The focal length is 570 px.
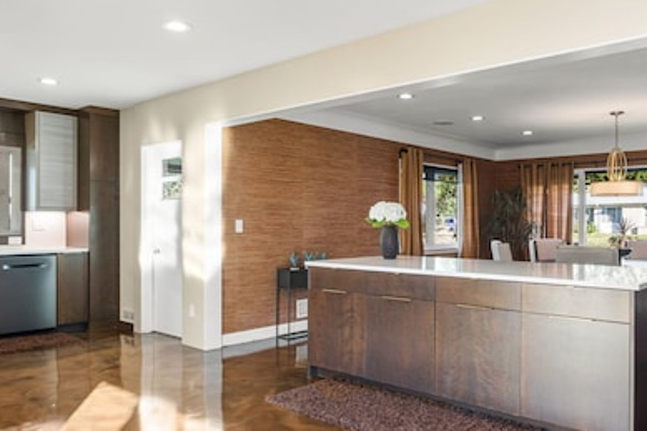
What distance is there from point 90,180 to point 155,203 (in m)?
0.84

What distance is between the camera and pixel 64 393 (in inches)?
160

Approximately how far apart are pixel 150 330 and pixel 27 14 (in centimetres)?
359

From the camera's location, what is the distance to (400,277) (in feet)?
12.2

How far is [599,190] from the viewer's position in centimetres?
616

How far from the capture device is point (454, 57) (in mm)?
3445

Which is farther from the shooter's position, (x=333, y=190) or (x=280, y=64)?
(x=333, y=190)

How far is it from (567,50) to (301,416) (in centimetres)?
258

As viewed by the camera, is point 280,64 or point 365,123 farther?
point 365,123

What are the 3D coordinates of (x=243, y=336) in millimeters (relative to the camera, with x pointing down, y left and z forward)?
(1209, 781, 5655)

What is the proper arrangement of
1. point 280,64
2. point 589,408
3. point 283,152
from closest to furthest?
point 589,408 < point 280,64 < point 283,152

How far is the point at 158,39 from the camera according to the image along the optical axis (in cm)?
411

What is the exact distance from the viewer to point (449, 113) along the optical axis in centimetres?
663

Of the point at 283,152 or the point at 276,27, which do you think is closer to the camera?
the point at 276,27

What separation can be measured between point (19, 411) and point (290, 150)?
3.49 meters

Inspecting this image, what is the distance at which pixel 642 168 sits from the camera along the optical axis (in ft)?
26.2

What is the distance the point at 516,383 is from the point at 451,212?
5.64m

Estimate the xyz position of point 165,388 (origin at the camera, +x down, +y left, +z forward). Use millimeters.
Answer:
(1252, 1132, 4136)

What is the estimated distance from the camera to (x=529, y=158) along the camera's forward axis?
9.05 m

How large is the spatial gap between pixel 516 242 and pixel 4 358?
7014 millimetres

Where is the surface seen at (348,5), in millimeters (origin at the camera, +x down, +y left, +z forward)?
(-1229, -154, 3411)

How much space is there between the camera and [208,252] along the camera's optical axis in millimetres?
5374

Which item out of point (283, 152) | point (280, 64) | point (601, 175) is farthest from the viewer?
point (601, 175)
